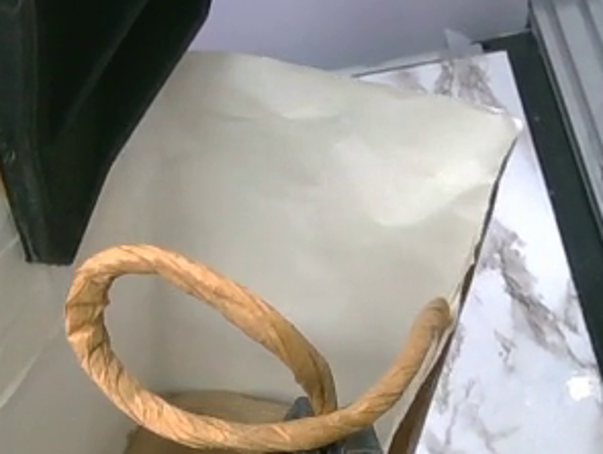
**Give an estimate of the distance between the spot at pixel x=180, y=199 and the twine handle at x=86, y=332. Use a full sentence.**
Going straight from the spot at pixel x=180, y=199 to the twine handle at x=86, y=332 covers 6 inches.

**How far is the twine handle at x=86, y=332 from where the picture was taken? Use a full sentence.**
The distance between the lens and the twine handle at x=86, y=332 is 5 inches.

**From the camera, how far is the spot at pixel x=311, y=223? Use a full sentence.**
The camera is separated from the spot at pixel x=311, y=223 by 10 inches.

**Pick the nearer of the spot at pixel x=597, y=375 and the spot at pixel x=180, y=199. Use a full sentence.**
In this photo, of the spot at pixel x=597, y=375 and the spot at pixel x=180, y=199, the one closer to the camera is the spot at pixel x=180, y=199.

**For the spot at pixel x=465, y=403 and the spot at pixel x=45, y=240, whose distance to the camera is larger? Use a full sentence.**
Measured from the camera, the farther of the spot at pixel x=465, y=403 and the spot at pixel x=45, y=240 is the spot at pixel x=465, y=403.

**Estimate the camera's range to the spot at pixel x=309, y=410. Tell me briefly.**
The spot at pixel x=309, y=410 sits 5 inches from the camera.

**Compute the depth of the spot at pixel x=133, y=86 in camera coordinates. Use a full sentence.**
The spot at pixel x=133, y=86 appears at a camera distance of 8 inches.

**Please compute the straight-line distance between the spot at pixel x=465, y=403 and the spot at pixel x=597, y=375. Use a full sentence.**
Measured point to point, the spot at pixel x=465, y=403 and the spot at pixel x=597, y=375 are 4 inches apart.

